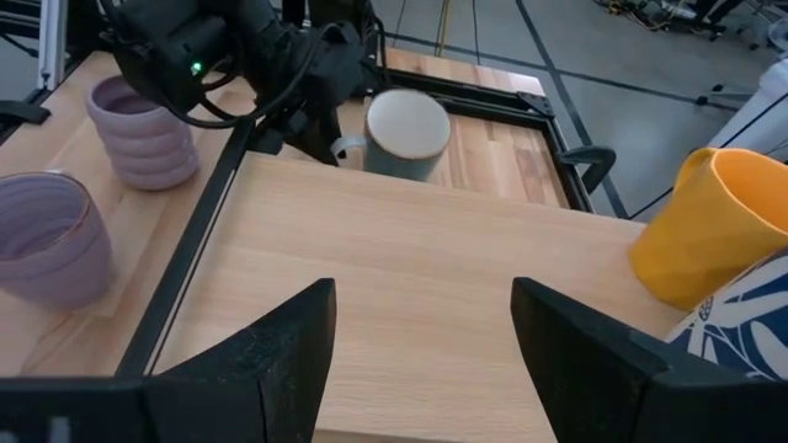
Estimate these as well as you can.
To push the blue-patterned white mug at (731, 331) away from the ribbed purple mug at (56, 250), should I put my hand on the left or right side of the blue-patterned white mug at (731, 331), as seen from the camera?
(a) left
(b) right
a
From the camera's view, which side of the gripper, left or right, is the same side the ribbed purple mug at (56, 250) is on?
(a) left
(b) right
a
